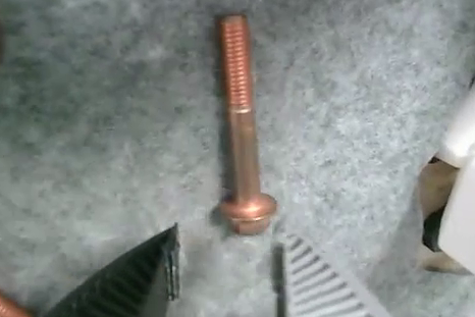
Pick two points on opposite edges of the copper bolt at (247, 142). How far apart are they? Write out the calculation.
Real size ≈ 7.4 cm
Edges: (246, 17), (248, 233)
Apparent size = √((248 − 246)² + (233 − 17)²) = 216 px
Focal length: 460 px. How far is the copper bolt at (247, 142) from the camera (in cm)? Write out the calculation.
Depth = focal length × real size ÷ apparent size = 460 × 7.4 ÷ 216 = 15.8 cm
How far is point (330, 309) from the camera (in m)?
0.089
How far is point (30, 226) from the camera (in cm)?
15.4
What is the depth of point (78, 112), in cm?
14.1
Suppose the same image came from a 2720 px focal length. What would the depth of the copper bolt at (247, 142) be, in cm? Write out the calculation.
Depth = focal length × real size ÷ apparent size = 2720 × 7.4 ÷ 216 = 93.2 cm
